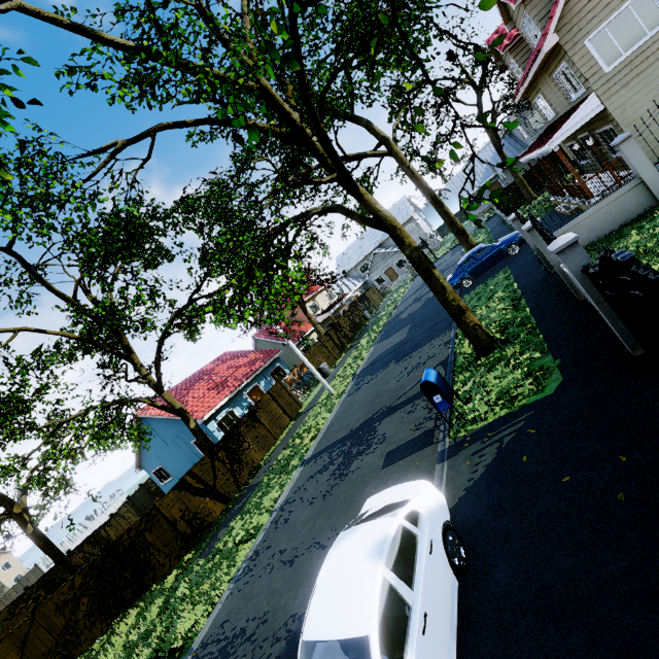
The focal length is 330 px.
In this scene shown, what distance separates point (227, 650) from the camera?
23.5ft

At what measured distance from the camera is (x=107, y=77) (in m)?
5.29

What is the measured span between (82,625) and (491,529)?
16.2m

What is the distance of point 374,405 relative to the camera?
44.0ft

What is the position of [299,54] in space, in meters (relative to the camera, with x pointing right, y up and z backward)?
(-0.60, 5.44, -6.51)

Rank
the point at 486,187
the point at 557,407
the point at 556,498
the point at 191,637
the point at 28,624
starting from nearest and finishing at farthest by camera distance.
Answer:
the point at 486,187, the point at 556,498, the point at 557,407, the point at 191,637, the point at 28,624

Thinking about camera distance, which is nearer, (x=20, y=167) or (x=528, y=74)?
(x=20, y=167)

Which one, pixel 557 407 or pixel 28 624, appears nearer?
pixel 557 407

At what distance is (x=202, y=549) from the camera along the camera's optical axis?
1318cm

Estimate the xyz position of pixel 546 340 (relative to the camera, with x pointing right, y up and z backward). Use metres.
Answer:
(5.48, -0.27, -8.34)

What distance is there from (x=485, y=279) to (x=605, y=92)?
8.22 m

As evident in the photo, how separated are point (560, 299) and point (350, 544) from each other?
29.5ft

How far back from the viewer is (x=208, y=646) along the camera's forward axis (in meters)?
7.73

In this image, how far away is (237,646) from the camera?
7.03 m

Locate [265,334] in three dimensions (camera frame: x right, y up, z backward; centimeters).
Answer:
(-670, -48, -3428)

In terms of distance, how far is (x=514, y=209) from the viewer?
10.1m

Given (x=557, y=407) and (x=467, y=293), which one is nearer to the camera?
(x=557, y=407)

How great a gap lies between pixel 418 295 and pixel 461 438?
21970 millimetres

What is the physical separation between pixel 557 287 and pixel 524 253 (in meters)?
6.54

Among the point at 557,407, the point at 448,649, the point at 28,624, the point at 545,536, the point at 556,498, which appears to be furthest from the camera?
the point at 28,624

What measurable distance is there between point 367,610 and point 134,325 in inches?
509

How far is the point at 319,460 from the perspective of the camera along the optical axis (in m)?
12.5

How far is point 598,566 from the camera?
3734 mm
